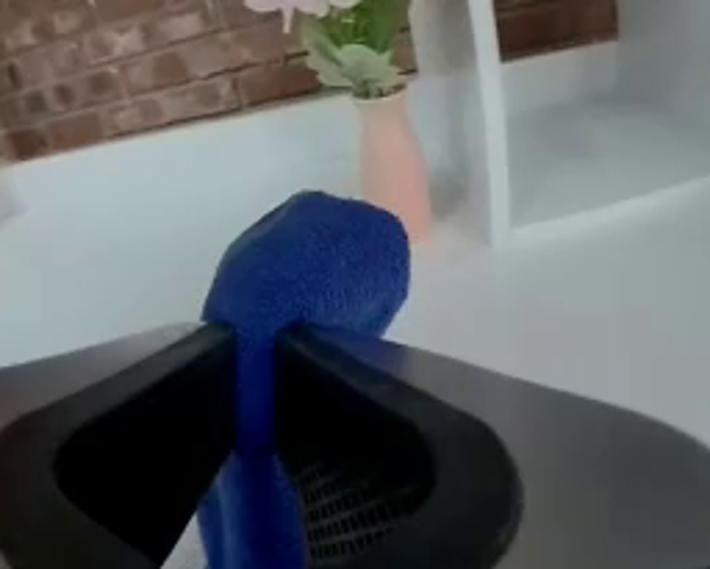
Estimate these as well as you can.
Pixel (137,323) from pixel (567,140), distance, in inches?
~18 in
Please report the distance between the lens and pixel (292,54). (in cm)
Estimated at 50 cm.
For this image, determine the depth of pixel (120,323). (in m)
That's 0.34 m.
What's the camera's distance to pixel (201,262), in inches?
Maybe 15 in.
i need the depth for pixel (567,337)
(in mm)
About 272 mm.
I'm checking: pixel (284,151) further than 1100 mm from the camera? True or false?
false
